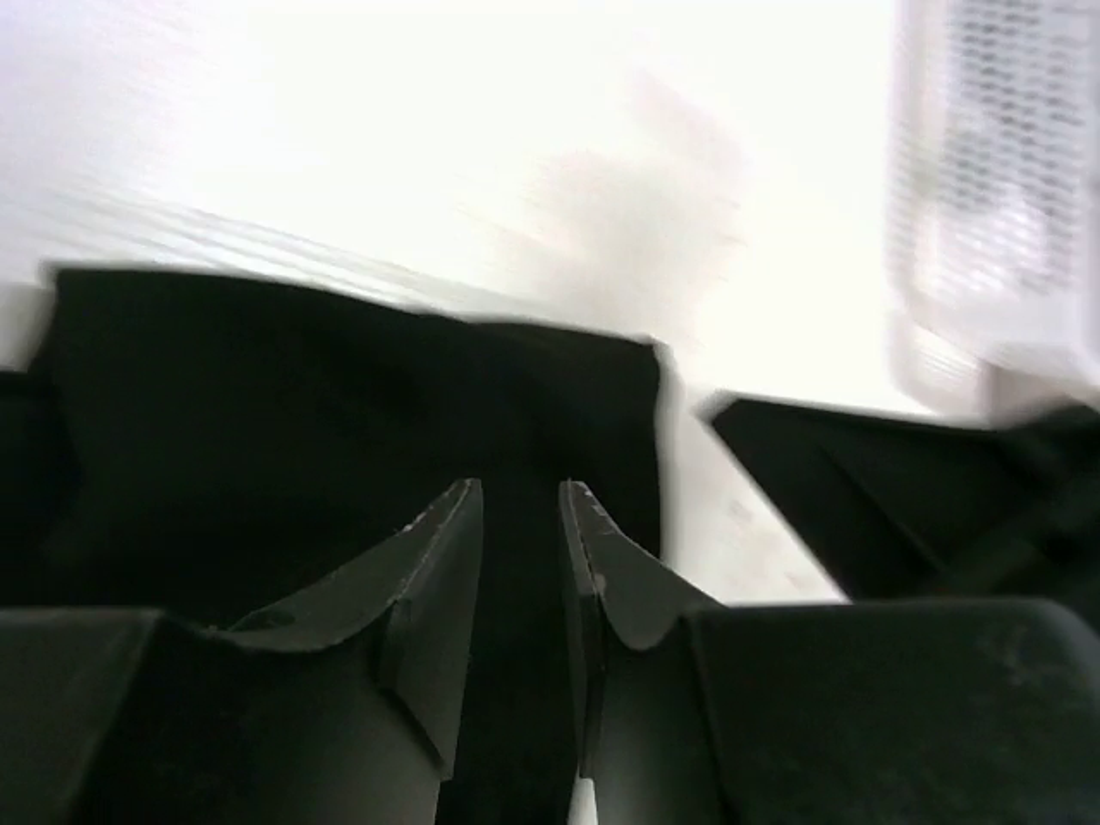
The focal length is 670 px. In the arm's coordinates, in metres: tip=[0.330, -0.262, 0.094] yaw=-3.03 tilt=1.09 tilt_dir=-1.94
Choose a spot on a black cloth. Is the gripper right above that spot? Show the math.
Black cloth: at (212, 437)
Spot straight below the gripper: (355, 480)
Error right in the picture ≈ -0.042 m
Error up in the picture ≈ 0.014 m
Picture right, in the arm's axes = (cos(yaw), sin(yaw)) = (cos(-3.03), sin(-3.03)) = (-0.994, -0.111)
Picture up, in the arm's axes = (-sin(yaw), cos(yaw)) = (0.111, -0.994)
Move = error right * picture right + error up * picture up = -0.042 * (-0.994, -0.111) + 0.014 * (0.111, -0.994) = (0.043, -0.009) m
Goal = tip + move = (0.330, -0.262) + (0.043, -0.009) = (0.373, -0.271) m
Distance to move = sqrt(0.043^2 + (-0.009)^2) = 0.044 m
Lined up (within 0.02 m)? 0.044 >= 0.02, so no
